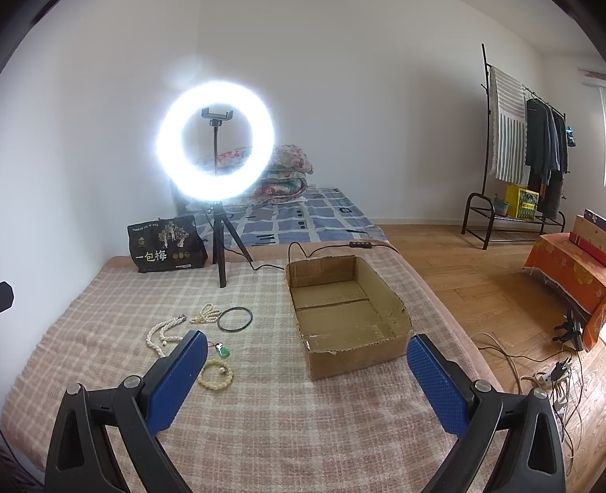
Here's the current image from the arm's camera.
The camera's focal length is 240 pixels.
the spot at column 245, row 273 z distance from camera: 0.609 meters
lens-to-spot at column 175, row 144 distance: 0.469 meters
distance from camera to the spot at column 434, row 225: 1.929 meters
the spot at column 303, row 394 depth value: 0.292 meters
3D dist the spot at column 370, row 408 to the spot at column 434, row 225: 2.031 meters
